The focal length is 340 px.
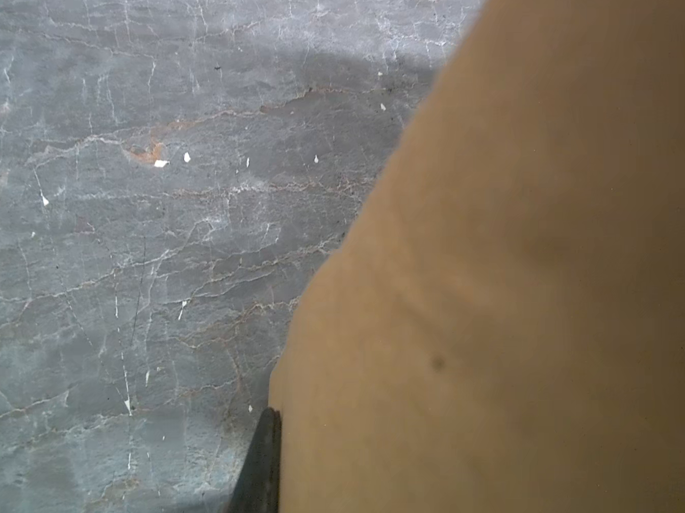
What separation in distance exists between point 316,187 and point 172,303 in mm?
96

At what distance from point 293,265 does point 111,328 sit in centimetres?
9.1

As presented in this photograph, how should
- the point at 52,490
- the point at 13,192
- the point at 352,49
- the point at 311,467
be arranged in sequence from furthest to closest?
1. the point at 352,49
2. the point at 13,192
3. the point at 52,490
4. the point at 311,467

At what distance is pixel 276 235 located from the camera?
179mm

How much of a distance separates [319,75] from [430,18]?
99 millimetres

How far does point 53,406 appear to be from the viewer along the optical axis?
0.135 m

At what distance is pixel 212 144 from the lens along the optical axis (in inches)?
7.18

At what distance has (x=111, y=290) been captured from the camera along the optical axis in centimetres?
15.2

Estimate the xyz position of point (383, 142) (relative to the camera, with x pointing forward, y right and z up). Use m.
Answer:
(0.211, 0.024, 0.065)

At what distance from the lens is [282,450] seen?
8.0 centimetres

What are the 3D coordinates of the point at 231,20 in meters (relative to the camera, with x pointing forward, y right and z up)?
(0.206, -0.072, 0.144)

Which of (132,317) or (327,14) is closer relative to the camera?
(132,317)

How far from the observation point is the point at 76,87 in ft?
0.557

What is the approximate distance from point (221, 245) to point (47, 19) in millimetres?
172

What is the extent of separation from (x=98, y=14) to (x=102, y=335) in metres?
0.183

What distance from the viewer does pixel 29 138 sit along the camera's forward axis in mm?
157

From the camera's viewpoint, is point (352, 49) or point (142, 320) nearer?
point (142, 320)

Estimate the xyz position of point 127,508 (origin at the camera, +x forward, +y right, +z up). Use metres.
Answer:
(0.135, -0.088, -0.096)

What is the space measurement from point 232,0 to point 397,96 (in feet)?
0.406

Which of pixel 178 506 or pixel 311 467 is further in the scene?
pixel 178 506

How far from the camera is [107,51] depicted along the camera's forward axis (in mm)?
180

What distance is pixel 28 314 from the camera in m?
0.140

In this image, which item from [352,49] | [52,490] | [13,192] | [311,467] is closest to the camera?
[311,467]
